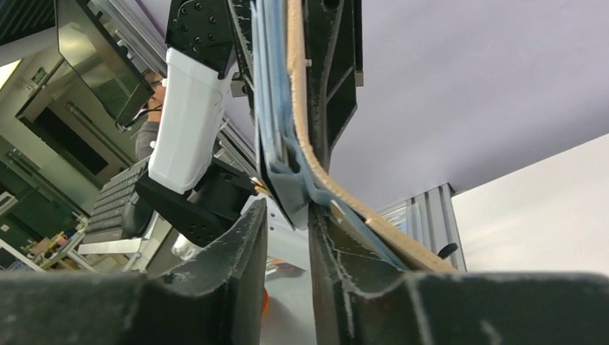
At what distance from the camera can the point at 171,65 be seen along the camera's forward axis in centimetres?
31.1

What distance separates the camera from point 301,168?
13.4cm

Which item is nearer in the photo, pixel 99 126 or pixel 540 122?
pixel 540 122

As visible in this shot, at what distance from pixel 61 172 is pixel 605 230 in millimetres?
5631

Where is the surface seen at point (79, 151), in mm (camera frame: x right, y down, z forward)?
(-3040, -286, 4910)

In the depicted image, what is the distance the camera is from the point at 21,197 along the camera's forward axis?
4.57m

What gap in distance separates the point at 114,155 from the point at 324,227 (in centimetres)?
558.8

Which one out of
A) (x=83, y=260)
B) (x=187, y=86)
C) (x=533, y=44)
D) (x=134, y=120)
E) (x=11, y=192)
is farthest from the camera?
(x=11, y=192)

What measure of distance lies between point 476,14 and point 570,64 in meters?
0.17

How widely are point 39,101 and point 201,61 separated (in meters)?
5.53

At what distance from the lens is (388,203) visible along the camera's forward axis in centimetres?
80.2

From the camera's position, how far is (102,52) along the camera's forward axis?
561 millimetres

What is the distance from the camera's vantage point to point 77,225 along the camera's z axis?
4.62 metres

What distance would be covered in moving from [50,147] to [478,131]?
18.000 feet

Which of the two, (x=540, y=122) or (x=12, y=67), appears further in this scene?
(x=12, y=67)

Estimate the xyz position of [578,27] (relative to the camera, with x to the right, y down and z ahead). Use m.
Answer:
(0.396, -0.211, 0.548)

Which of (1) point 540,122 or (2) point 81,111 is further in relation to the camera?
(2) point 81,111

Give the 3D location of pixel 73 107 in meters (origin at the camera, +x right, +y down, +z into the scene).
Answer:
(-3.047, -0.861, 4.771)

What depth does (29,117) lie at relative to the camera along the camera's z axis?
4625 millimetres

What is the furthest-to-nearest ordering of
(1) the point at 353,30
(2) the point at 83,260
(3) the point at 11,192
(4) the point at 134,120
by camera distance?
(3) the point at 11,192 → (2) the point at 83,260 → (4) the point at 134,120 → (1) the point at 353,30

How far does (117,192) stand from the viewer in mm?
735

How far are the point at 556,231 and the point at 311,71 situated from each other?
0.52 metres

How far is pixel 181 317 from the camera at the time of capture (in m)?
0.04
